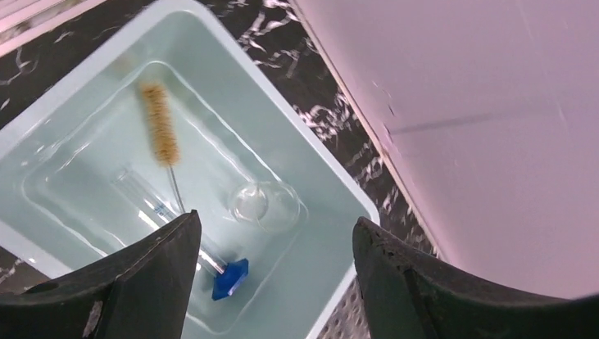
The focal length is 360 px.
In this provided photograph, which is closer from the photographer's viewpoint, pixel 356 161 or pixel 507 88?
pixel 507 88

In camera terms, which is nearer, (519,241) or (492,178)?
(492,178)

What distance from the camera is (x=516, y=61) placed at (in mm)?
381

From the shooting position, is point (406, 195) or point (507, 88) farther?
point (406, 195)

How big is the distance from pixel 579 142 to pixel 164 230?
445mm

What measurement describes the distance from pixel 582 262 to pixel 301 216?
0.388m

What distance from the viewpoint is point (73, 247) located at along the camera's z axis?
28.7cm

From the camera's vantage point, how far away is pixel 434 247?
630 millimetres

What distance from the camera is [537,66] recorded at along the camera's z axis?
14.58 inches

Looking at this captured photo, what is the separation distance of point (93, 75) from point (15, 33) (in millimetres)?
186

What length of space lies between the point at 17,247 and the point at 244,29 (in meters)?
0.348

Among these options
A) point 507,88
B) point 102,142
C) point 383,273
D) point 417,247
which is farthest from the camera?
point 417,247

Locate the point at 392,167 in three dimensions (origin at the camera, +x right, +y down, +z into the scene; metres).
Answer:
(0.149, -0.003, 0.583)

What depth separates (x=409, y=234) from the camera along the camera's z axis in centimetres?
60.4

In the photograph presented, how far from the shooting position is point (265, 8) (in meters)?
0.464

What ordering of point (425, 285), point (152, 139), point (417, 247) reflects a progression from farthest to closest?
point (417, 247) > point (152, 139) > point (425, 285)

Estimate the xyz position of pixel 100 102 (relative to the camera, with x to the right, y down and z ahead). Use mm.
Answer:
(-182, -61, 313)

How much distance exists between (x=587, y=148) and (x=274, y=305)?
0.373 m

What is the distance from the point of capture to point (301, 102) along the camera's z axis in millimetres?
491

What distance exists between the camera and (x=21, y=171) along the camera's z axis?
27.1 cm

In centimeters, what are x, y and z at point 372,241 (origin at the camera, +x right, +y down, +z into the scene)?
(2.4, 2.4, 11.8)

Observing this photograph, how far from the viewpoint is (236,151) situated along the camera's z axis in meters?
0.417

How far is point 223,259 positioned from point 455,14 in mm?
376
